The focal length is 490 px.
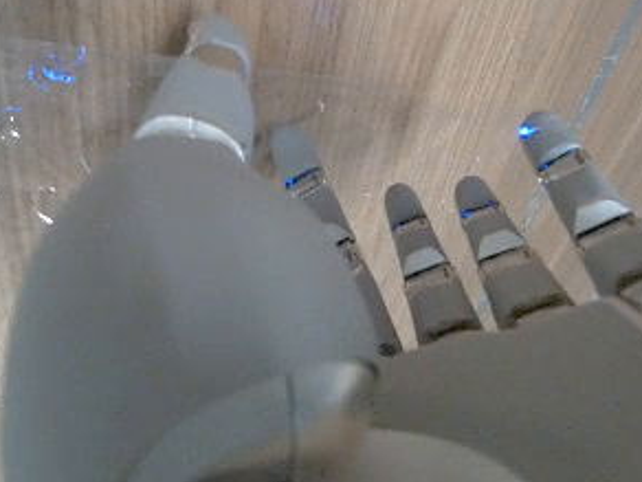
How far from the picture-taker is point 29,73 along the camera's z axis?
132 millimetres

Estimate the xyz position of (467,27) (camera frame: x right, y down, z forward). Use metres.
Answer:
(0.067, -0.090, 0.221)

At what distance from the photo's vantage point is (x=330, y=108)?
0.20 m

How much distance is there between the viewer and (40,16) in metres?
0.13

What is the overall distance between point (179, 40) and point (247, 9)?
0.03 meters

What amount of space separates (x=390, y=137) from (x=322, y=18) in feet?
0.24

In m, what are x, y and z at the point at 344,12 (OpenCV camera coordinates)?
(0.009, -0.080, 0.180)

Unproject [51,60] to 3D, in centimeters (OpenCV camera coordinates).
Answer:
(-7.7, -4.7, 13.4)

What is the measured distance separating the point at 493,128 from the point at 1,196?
0.805 feet

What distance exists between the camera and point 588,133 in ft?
1.16

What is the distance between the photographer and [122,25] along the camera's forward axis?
139mm

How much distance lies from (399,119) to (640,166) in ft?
1.11

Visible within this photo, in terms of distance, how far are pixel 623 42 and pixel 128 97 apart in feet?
1.00

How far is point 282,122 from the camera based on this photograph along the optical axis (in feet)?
0.64

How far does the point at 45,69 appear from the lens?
0.13 meters

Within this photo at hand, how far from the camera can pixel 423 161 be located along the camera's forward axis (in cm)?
26.3

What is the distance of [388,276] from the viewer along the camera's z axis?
1.009ft
